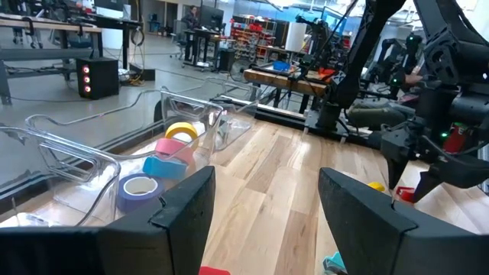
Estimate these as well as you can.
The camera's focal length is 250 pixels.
Operator: Does the purple tape roll located at column 140, row 188 have to move left or right to be centred horizontally in the picture?
Robot: right
Operator: Down or up — which way should the gripper shift in the frame to approach the purple tape roll located at column 140, row 188?
Robot: down
Operator: Tell me if the blue tape roll located at column 169, row 169 is on the left or right side of the fingertips as seen in the image.
Robot: left
